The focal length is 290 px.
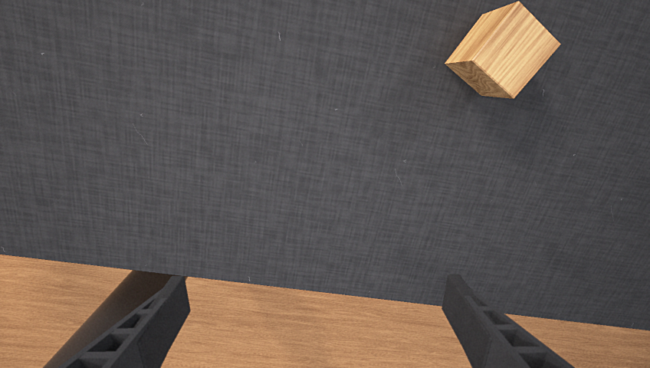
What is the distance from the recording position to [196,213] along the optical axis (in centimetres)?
25.4

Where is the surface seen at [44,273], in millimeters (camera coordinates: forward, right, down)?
(964, -925, 294)

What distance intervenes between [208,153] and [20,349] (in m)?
1.45

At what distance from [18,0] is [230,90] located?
0.14 metres

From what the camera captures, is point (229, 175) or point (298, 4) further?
point (229, 175)

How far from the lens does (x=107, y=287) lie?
3.264 ft

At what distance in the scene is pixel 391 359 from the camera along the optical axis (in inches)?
46.48

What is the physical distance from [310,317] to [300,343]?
0.13m

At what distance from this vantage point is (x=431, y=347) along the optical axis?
117.1cm

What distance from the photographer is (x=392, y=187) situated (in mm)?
256

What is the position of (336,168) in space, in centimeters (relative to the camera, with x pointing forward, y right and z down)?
(24.7, 1.0, -1.3)

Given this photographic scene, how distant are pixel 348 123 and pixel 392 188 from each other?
70mm

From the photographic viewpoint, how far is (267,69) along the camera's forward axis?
218 millimetres

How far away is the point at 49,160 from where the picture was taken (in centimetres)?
23.2

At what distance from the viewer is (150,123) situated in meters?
0.23

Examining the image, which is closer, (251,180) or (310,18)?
(310,18)

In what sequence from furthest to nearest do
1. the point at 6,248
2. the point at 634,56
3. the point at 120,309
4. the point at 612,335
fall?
the point at 612,335 > the point at 120,309 > the point at 6,248 > the point at 634,56
